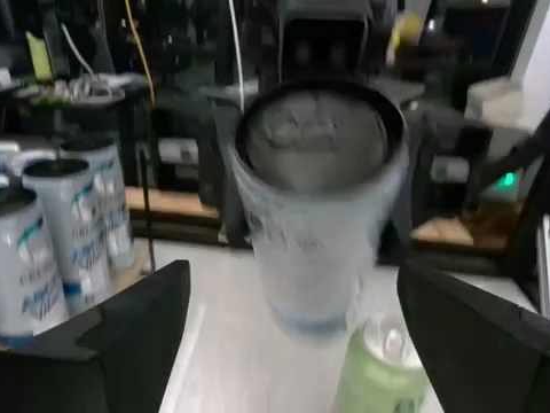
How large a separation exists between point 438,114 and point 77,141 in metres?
0.347

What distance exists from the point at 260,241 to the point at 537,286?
1.852ft

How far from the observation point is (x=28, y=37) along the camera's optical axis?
6.271 feet

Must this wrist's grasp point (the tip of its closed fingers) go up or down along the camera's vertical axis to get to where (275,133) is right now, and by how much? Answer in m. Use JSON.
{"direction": "up", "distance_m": 0.044}

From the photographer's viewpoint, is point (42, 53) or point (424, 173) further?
point (42, 53)

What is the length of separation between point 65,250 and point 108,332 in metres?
0.305

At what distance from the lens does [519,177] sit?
52.1 cm

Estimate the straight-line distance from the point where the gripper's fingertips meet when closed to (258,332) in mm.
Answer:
343

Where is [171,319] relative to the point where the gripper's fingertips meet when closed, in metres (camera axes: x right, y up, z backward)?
(-0.030, -0.007, 0.022)

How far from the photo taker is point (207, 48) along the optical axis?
307.1 centimetres

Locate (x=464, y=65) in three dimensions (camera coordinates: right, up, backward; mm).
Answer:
(1580, 1174, -3172)

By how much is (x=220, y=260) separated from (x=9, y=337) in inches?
11.71

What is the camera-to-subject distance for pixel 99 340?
60 mm

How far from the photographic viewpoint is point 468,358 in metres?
0.076

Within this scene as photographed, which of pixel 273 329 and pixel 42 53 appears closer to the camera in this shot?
pixel 273 329

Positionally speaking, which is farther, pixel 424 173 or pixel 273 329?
pixel 273 329

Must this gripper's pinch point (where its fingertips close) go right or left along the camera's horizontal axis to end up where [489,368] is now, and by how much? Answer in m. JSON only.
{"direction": "right", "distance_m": 0.036}

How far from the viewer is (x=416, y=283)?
9.6cm

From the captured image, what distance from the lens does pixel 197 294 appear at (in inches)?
18.69

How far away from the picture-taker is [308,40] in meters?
0.193

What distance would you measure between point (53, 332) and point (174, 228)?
1.798 feet

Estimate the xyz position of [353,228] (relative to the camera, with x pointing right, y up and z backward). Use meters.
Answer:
(0.024, -0.007, -0.116)

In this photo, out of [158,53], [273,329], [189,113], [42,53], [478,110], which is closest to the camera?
[189,113]

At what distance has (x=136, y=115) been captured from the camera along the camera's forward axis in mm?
2054

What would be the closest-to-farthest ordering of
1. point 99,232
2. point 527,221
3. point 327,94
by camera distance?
point 327,94
point 99,232
point 527,221

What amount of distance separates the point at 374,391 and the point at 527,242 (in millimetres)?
406

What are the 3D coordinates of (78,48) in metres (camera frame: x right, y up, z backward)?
(-1.487, 1.190, -2.717)
